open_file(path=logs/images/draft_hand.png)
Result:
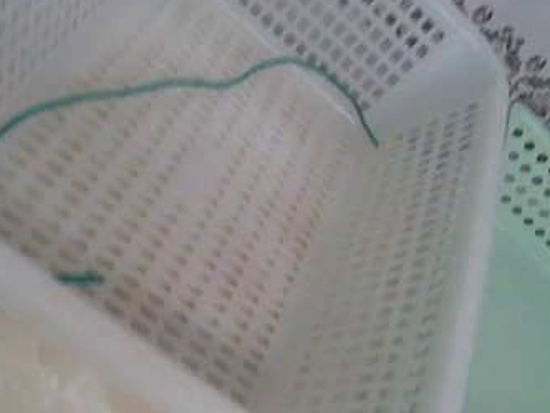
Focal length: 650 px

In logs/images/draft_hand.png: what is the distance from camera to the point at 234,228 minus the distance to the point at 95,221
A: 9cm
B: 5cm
B: 5cm

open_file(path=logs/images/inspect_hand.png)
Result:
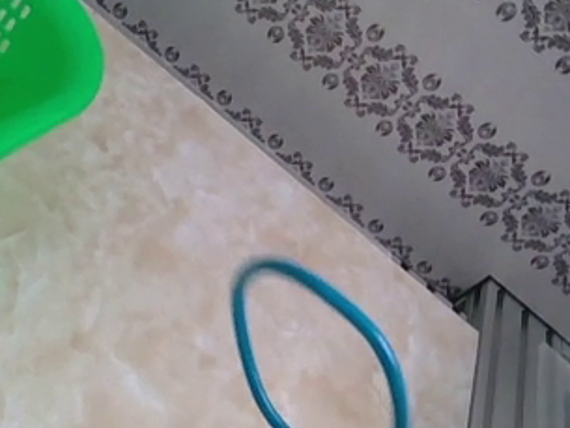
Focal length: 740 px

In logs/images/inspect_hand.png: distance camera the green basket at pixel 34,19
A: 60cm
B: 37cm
B: 37cm

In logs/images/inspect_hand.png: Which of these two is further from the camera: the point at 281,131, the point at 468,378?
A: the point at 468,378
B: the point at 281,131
B: the point at 281,131

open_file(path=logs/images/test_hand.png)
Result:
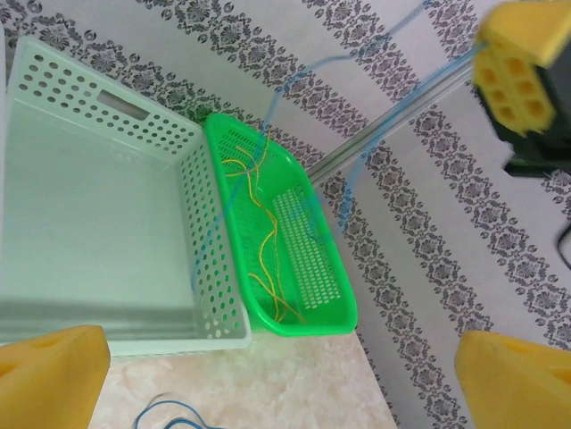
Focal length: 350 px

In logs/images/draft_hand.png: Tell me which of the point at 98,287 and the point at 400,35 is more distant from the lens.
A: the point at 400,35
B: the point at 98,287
A: the point at 400,35

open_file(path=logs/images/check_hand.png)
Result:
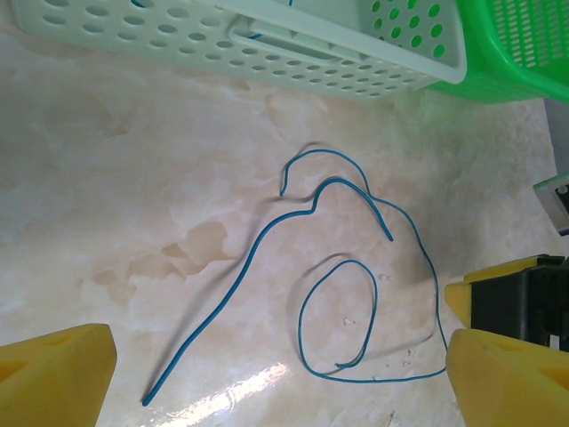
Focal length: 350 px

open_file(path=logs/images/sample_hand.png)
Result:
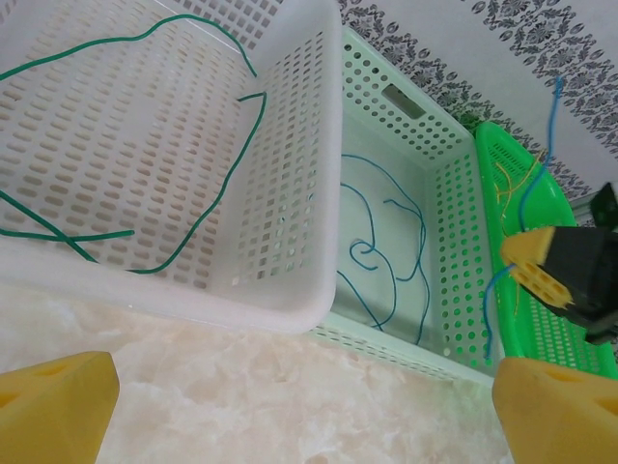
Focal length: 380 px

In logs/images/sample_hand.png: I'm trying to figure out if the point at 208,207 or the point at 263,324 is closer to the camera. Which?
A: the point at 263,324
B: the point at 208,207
A: the point at 263,324

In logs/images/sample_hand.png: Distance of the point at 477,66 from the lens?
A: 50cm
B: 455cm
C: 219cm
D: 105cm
A: 50cm

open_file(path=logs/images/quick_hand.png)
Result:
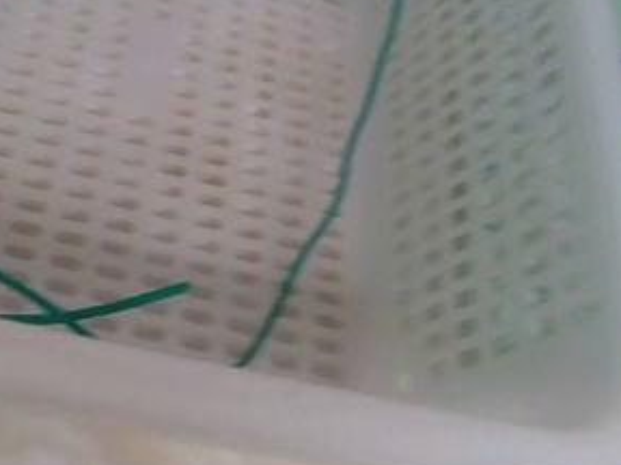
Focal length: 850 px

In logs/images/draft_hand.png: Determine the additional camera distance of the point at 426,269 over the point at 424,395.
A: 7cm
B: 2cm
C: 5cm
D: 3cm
A: 7cm

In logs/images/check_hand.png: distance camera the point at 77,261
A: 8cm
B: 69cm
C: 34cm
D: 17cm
D: 17cm

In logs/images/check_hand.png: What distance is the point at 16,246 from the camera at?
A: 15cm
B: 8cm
A: 15cm

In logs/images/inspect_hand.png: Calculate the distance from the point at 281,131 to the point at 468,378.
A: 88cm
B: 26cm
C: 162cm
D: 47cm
B: 26cm

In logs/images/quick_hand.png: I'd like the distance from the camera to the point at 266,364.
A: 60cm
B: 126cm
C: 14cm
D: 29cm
D: 29cm

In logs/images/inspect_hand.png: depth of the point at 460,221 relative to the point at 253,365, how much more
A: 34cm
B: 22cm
B: 22cm

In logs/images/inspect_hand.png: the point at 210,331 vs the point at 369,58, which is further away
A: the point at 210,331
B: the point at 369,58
B: the point at 369,58

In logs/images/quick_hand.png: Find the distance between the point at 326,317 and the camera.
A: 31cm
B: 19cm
A: 31cm

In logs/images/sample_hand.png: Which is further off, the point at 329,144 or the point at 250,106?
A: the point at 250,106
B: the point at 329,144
A: the point at 250,106

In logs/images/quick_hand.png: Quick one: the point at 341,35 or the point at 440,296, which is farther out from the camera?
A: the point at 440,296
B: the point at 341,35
B: the point at 341,35

